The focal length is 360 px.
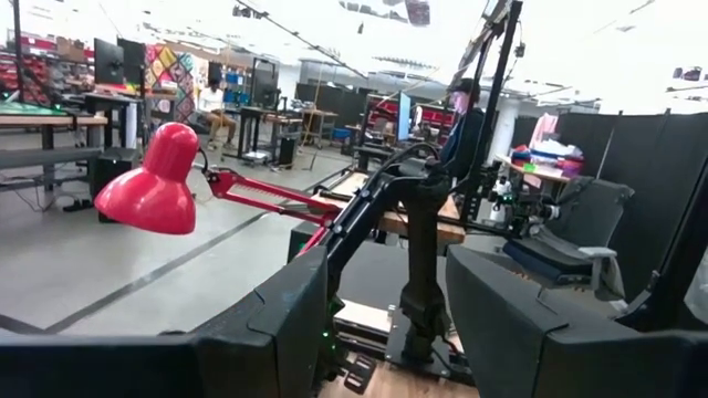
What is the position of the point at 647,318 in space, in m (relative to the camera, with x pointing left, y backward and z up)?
(-0.481, -0.584, -0.193)

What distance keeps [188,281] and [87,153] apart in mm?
1729

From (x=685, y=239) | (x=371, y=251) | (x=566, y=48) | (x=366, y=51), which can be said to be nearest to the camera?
(x=685, y=239)

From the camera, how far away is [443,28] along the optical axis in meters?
5.242

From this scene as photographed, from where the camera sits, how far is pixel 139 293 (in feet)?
7.352

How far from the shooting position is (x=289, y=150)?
6.130 meters

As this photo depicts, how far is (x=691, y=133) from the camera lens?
102.55 inches

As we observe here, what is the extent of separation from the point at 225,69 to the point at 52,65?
2.298m

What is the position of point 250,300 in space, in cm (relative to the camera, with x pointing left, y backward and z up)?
(2.1, -6.9, -1.9)

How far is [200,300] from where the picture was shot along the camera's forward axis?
7.488 feet

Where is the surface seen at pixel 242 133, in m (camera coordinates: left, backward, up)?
(1.898, -5.989, 1.152)

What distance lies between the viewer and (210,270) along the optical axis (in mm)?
2661

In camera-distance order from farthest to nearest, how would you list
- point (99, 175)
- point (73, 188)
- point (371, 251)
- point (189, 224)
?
point (73, 188), point (99, 175), point (371, 251), point (189, 224)

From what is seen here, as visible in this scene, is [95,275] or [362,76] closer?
[95,275]

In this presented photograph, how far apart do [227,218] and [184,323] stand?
1.818m

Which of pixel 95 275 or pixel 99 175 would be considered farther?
pixel 99 175

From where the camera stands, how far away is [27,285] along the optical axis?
83.74 inches

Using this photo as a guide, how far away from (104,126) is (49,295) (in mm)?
2010

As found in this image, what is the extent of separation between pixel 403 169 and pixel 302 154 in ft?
19.642

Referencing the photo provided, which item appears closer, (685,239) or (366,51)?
(685,239)

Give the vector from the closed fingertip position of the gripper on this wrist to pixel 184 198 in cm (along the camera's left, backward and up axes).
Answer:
(24.2, -37.2, 2.4)

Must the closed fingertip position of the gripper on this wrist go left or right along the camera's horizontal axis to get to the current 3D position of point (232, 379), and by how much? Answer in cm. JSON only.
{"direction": "left", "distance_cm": 2.5}

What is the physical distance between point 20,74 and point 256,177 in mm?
2620

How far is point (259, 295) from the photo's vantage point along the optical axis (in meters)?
0.073

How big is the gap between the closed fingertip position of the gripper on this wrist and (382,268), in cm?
158.0

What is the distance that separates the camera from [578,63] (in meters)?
4.715

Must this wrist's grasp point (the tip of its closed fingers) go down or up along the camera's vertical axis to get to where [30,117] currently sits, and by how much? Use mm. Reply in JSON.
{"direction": "up", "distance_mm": 677}
